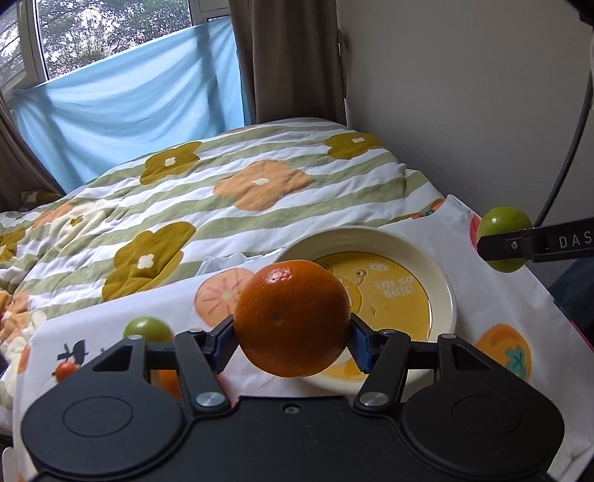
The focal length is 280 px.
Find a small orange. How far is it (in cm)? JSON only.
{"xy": [291, 317], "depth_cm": 11.5}
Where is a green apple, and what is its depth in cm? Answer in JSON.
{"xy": [502, 220], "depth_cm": 16.3}
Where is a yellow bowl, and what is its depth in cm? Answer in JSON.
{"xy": [409, 297], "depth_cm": 28.5}
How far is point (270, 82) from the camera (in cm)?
117.6
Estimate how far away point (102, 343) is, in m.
0.275
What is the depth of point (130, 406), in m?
0.052
